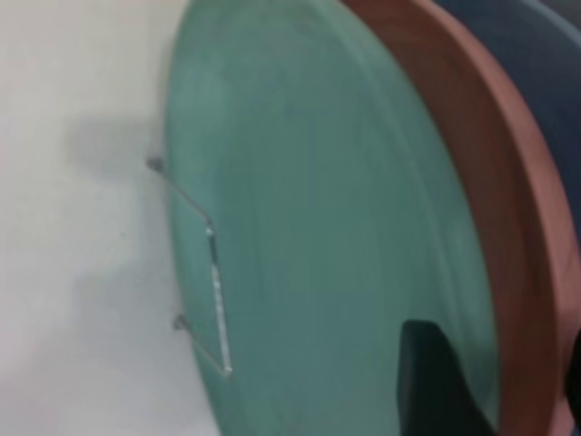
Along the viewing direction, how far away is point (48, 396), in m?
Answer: Roughly 0.288 meters
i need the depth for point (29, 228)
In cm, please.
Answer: Roughly 27.5 centimeters
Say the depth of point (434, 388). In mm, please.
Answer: Roughly 95 millimeters
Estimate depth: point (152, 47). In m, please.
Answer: Roughly 0.285 meters
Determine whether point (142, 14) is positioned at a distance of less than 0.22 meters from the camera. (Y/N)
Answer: N
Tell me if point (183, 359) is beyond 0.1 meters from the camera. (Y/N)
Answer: Y
